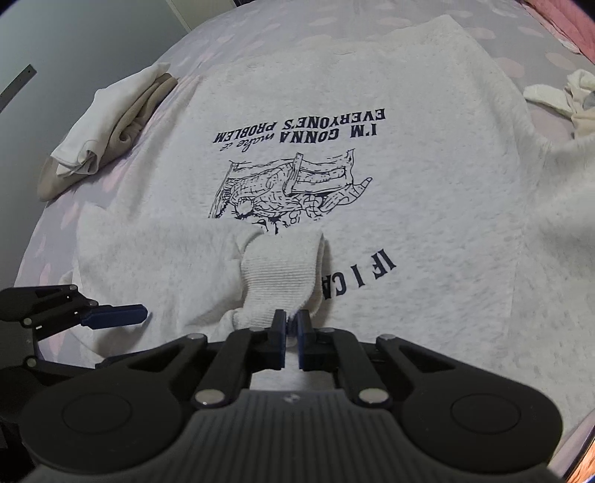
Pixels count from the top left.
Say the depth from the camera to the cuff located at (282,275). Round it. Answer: Roughly 18 centimetres.
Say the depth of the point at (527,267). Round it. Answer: Roughly 13 centimetres.
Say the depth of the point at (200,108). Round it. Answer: Roughly 40 centimetres.
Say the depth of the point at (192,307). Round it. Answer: Roughly 21 centimetres.
